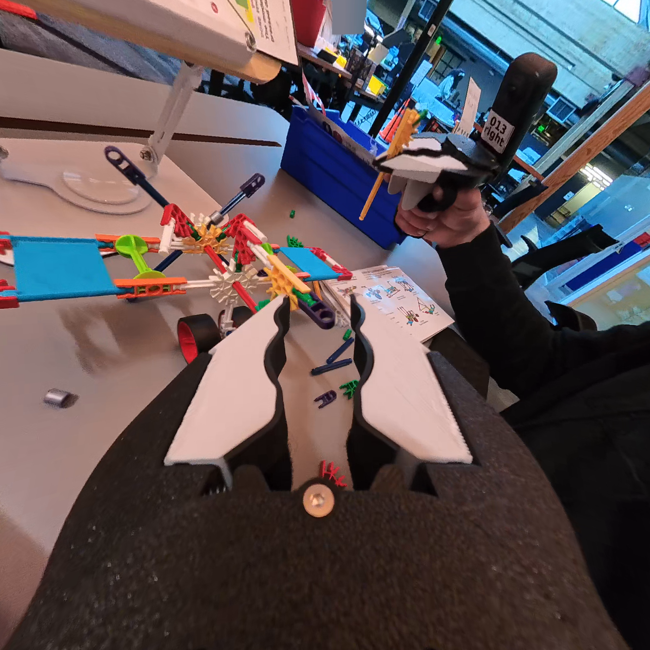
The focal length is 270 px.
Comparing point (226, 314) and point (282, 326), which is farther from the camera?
point (226, 314)

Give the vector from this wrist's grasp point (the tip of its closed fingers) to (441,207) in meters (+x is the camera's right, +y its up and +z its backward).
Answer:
(0.135, 0.120, -0.162)

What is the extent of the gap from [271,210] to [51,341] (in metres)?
0.326

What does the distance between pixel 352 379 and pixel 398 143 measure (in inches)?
9.59

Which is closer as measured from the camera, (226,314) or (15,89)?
(226,314)

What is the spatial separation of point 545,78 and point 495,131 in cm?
6.2

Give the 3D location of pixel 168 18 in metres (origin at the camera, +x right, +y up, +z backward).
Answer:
(-0.107, 0.210, -0.187)

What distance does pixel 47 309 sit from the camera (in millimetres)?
202

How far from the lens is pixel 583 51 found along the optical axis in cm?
443.7

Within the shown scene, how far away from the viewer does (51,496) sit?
15.0 cm

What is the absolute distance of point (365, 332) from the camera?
0.103m

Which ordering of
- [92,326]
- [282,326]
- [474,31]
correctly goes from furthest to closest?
1. [474,31]
2. [92,326]
3. [282,326]

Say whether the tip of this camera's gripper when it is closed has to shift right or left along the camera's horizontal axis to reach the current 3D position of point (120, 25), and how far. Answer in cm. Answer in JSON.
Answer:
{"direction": "left", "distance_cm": 13.6}

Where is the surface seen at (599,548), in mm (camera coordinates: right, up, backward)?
(206, -167, -204)

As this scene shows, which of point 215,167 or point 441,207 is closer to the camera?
point 441,207

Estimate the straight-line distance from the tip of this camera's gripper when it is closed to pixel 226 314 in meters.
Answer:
0.108

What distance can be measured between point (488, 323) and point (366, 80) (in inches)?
129.31

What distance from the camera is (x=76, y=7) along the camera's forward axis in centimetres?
16.2

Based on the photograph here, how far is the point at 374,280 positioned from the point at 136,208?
12.51 inches

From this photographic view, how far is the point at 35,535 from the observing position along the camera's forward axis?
0.139 m

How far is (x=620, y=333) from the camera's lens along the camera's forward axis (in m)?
0.351

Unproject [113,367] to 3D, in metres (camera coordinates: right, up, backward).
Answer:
(-0.155, -0.031, -0.200)

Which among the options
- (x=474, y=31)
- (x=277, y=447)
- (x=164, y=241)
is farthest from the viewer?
(x=474, y=31)

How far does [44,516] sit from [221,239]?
200 millimetres

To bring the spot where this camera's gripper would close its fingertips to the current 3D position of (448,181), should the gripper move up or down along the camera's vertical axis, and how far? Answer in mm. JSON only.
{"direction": "up", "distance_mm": 139}

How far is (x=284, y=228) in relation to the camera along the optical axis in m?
0.419

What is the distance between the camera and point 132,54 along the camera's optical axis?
93.32 inches
